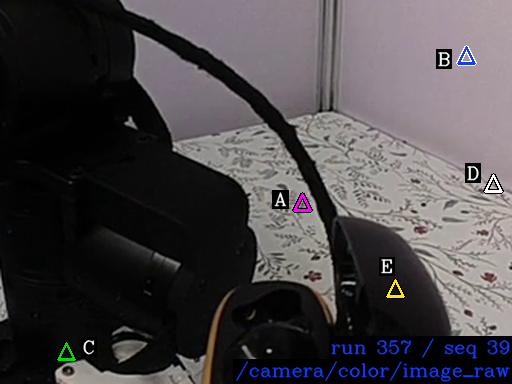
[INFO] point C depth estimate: 241 mm
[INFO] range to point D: 683 mm
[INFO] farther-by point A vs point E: 539 mm
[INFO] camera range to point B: 677 mm
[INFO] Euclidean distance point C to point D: 623 mm
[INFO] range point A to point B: 322 mm
